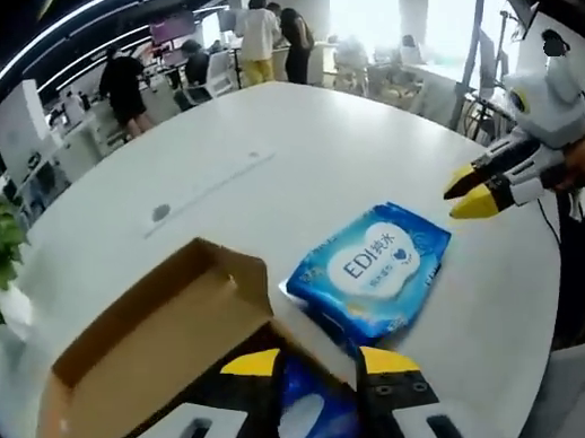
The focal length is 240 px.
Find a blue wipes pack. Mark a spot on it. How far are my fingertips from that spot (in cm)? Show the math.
Where the fingertips would meet: pixel (315, 337), depth ≈ 12.4 cm
Blue wipes pack: pixel (370, 268), depth ≈ 23.4 cm
Forward = object depth - fingertip depth = 23.4 - 12.4 = 11.0 cm
Right of the fingertips ≈ 5.3 cm
Down from the fingertips ≈ -2.8 cm
Straight-line distance = sqrt(forward^2 + right^2 + down^2) = sqrt(11.0^2 + 5.3^2 + (-2.8)^2) = 12.5 cm
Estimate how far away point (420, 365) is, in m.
0.201
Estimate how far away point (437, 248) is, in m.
0.253
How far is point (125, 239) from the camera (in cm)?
30.8
